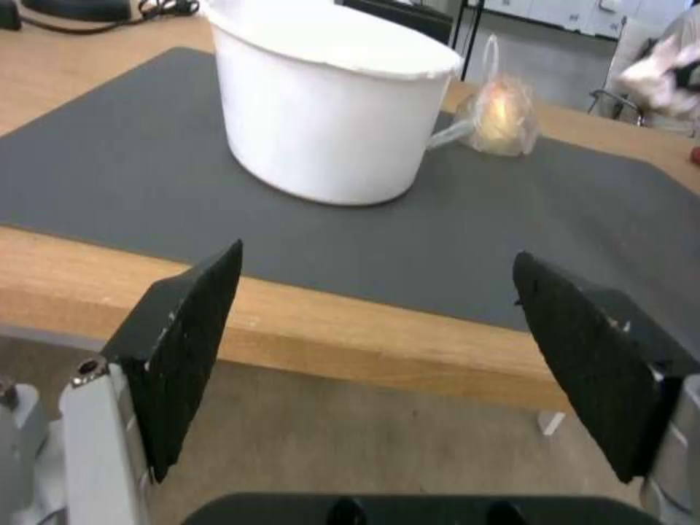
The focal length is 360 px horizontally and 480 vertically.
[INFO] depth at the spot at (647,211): 17.3in
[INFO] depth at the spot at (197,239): 9.5in
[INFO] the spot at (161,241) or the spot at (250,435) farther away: the spot at (250,435)
